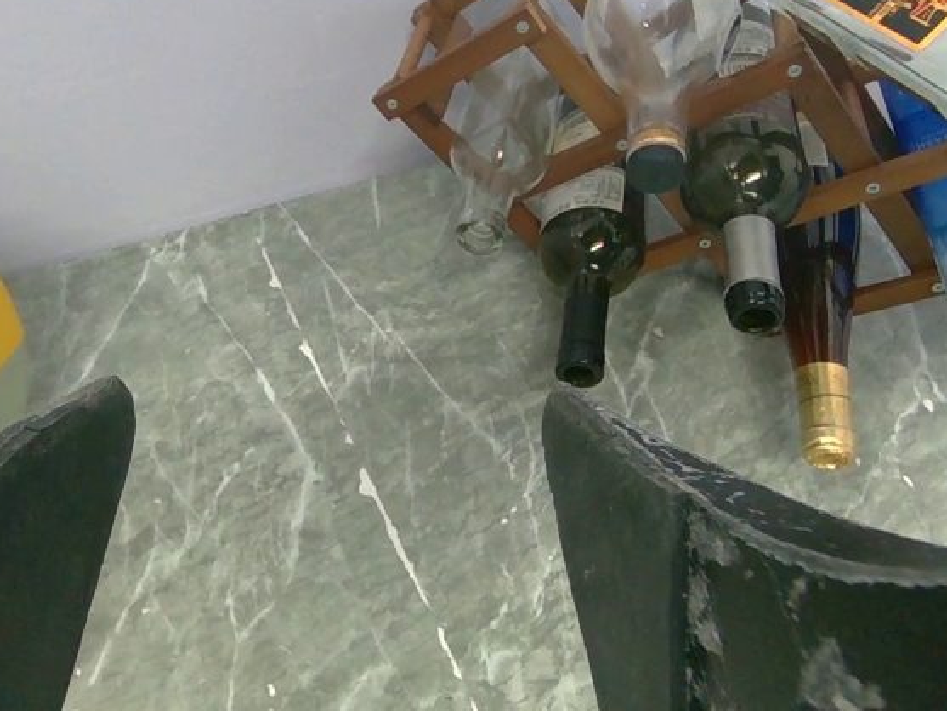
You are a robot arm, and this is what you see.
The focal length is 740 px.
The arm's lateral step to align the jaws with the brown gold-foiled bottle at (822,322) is 30.4 centimetres to the right.
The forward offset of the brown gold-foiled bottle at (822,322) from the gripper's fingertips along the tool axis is 21.7 centimetres.
